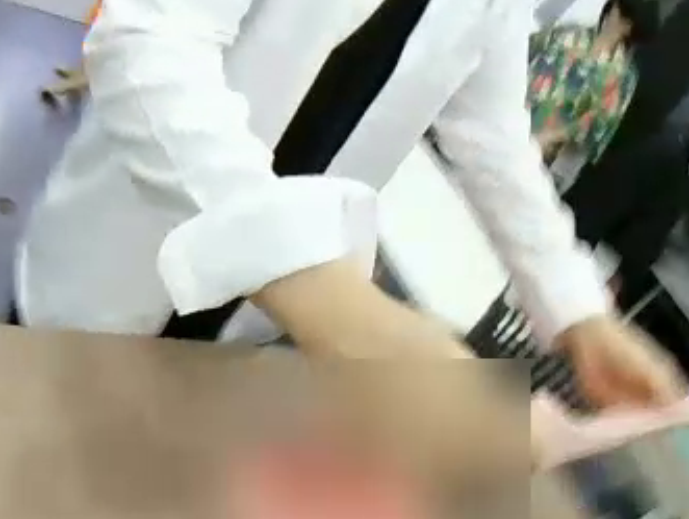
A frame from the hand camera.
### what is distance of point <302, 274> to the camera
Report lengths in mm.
Maybe 570 millimeters.

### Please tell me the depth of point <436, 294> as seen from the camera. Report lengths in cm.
About 147.8 centimeters.

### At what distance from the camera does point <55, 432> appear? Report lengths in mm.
Point <55, 432> sits about 669 millimeters away.

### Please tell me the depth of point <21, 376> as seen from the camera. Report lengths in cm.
The camera is 68.8 centimeters from point <21, 376>.

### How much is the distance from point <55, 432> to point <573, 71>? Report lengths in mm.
roughly 2499 millimeters

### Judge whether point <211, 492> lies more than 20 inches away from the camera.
yes

